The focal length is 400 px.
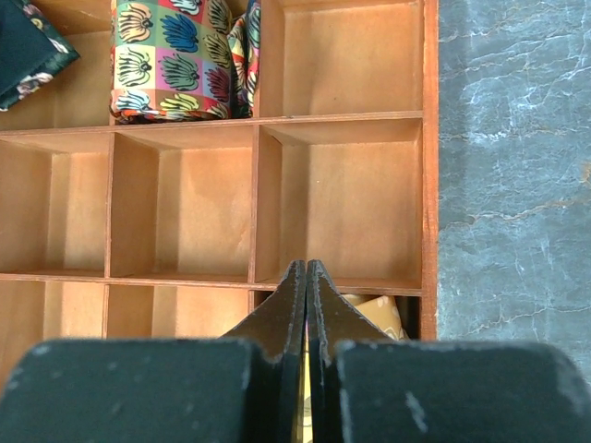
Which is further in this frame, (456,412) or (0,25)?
(0,25)

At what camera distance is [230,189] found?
25.5cm

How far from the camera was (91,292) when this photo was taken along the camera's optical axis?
276 millimetres

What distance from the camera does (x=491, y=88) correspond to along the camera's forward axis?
22.4cm

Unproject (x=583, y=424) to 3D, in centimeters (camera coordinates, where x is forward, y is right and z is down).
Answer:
(2.9, 2.1, 1.5)

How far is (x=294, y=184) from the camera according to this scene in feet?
0.81

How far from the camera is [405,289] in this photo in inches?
7.28

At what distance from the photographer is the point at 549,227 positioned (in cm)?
21.4

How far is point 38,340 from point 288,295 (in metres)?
0.25

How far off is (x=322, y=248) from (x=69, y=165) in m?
0.19

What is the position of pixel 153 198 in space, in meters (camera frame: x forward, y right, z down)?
(0.260, -0.091, -0.015)

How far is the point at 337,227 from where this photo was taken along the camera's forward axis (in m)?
0.24

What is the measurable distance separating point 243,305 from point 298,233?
0.187 ft

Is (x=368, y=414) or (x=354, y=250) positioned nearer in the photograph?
(x=368, y=414)

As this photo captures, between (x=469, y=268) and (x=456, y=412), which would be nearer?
(x=456, y=412)

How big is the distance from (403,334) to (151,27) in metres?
0.19

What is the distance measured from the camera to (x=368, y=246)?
236mm
